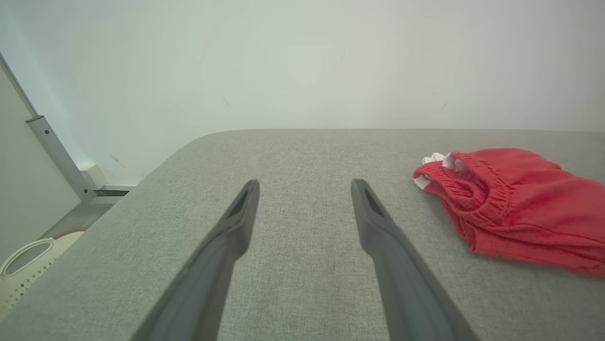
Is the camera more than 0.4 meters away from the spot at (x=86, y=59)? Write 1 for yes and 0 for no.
1
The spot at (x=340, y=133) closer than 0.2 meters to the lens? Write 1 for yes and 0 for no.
0
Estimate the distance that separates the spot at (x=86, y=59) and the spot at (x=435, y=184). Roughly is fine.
0.95 meters
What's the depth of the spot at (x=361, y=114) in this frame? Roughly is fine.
0.63 meters
